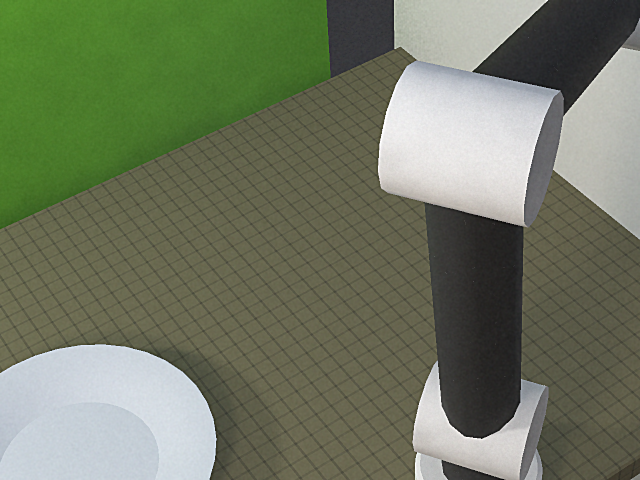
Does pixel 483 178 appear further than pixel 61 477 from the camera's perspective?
No

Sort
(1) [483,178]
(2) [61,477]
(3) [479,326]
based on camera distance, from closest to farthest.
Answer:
1. (1) [483,178]
2. (3) [479,326]
3. (2) [61,477]

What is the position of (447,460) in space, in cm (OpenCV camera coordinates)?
(9.7, 16.8, 99.0)

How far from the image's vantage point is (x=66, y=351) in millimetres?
1162

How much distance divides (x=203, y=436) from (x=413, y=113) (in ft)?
1.562

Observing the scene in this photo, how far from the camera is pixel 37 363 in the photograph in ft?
3.794

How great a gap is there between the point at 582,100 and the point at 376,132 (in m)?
0.244

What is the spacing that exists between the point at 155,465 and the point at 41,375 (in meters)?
0.143

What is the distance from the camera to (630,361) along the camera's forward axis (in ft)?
3.773

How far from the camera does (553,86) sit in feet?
2.519

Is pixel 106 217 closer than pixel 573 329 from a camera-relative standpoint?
No

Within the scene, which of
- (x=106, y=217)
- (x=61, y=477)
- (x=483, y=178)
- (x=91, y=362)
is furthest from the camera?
(x=106, y=217)

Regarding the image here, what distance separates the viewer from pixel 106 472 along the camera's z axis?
1090 mm

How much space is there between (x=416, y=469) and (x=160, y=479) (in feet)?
0.703

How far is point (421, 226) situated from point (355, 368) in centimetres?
19.1

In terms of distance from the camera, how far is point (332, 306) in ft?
3.985

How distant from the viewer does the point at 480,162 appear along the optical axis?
27.30 inches

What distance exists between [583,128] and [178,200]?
0.412m

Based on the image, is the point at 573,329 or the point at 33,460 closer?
the point at 33,460

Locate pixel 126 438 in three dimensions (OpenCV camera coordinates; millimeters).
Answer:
(-166, 171, 1114)

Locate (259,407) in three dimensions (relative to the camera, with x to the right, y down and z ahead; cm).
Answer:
(-5.3, 14.7, 113.5)

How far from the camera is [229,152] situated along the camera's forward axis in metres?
1.377

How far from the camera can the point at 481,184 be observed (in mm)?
699
